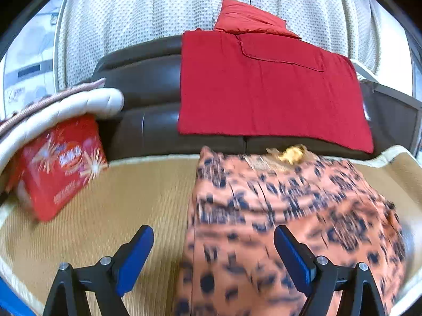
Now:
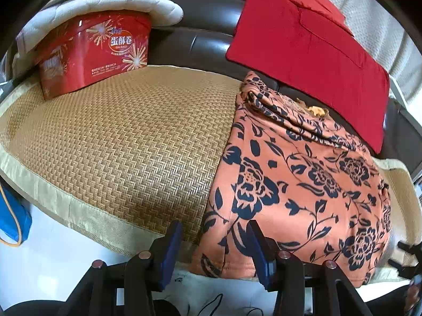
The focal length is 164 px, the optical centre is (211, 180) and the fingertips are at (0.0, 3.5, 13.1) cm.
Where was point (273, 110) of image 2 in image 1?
[229, 209]
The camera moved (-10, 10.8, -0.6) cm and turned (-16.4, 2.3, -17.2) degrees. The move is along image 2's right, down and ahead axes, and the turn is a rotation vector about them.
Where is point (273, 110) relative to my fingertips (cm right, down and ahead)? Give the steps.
Match in image 1: (229, 209)
Lens distortion: too large to triangulate
Estimated depth ≈ 28.2 cm
Right of the camera ≈ 12.1 cm
Down from the camera ≈ -13.6 cm
Offset = (right, down, depth) − fingertips = (12.1, -13.6, 28.2) − (0.0, 3.5, 13.1) = (12.1, -17.1, 15.1) cm
Would the fingertips close on that exact spot? no
